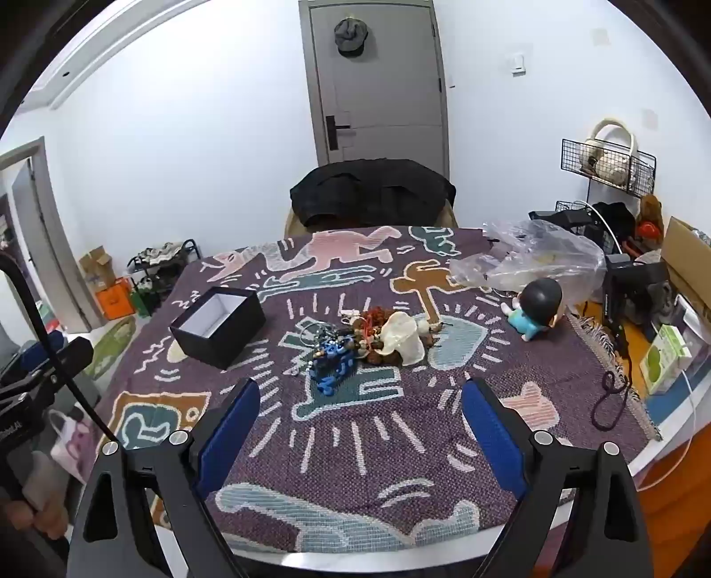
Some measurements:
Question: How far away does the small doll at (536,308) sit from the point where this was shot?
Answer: 29.3 centimetres

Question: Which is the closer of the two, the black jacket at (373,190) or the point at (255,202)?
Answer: the black jacket at (373,190)

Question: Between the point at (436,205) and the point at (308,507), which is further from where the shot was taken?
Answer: the point at (436,205)

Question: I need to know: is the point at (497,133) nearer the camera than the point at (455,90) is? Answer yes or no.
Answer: yes

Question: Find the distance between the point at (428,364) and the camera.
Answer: 32.1 centimetres

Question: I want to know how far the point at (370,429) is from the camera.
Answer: 26.0 centimetres

